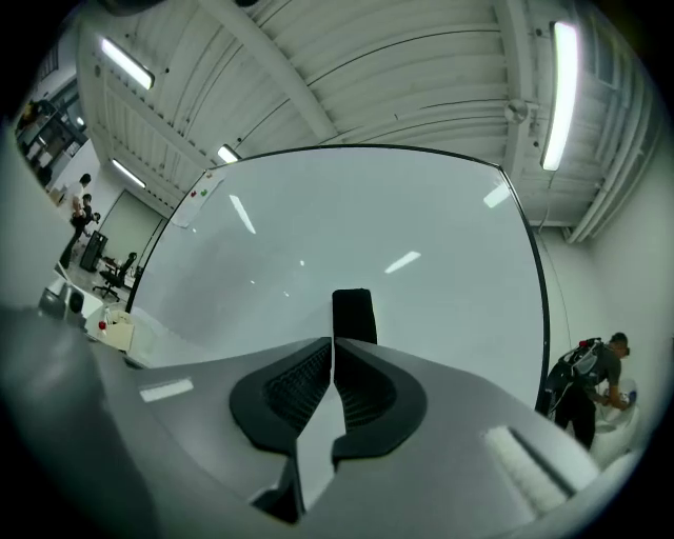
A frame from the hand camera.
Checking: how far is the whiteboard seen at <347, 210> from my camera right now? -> Approximately 11.1 inches.
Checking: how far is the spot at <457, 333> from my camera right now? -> Approximately 7.0 inches.
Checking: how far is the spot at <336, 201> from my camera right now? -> Approximately 11.6 inches.
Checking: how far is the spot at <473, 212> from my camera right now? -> Approximately 9.4 inches.
